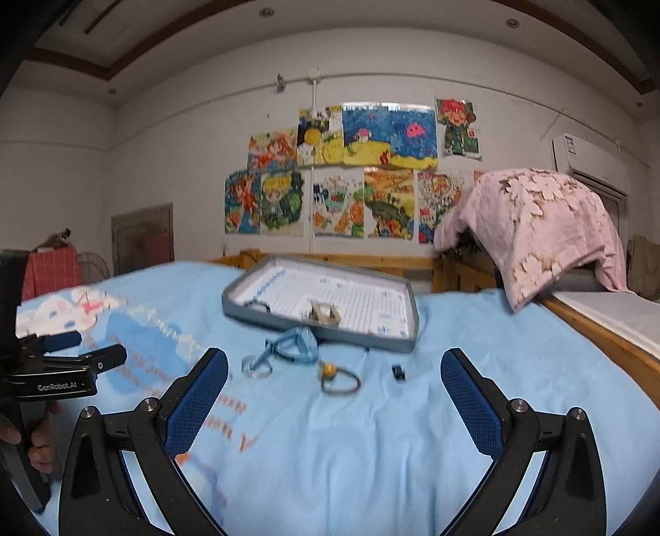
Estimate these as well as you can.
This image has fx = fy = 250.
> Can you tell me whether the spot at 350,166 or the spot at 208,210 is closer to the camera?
The spot at 350,166.
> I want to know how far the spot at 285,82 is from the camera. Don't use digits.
One hundred nineteen centimetres.
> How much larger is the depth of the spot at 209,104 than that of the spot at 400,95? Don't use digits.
Nineteen centimetres.
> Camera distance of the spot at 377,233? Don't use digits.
One hundred twenty-seven centimetres.
